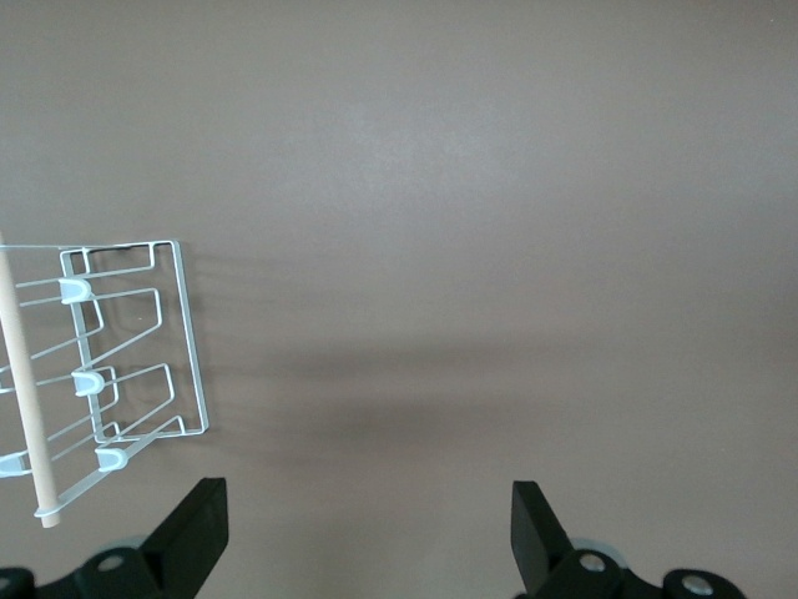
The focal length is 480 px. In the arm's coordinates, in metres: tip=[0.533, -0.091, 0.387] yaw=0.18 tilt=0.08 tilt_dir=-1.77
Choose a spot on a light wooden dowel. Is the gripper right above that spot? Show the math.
Light wooden dowel: at (9, 308)
Spot straight below the gripper: (404, 301)
Gap right in the picture: about -0.312 m
Gap up in the picture: about 0.028 m
Picture right, in the arm's axes = (cos(yaw), sin(yaw)) = (cos(0.18), sin(0.18)) = (0.984, 0.179)
Picture up, in the arm's axes = (-sin(yaw), cos(yaw)) = (-0.179, 0.984)
Move = gap right * picture right + gap up * picture up = -0.312 * (0.984, 0.179) + 0.028 * (-0.179, 0.984) = (-0.312, -0.028) m
Goal = tip + move = (0.533, -0.091) + (-0.312, -0.028) = (0.221, -0.119) m
Distance to move = sqrt((-0.312)^2 + (-0.028)^2) = 0.313 m
Lined up (within 0.02 m)? 0.313 >= 0.02, so no
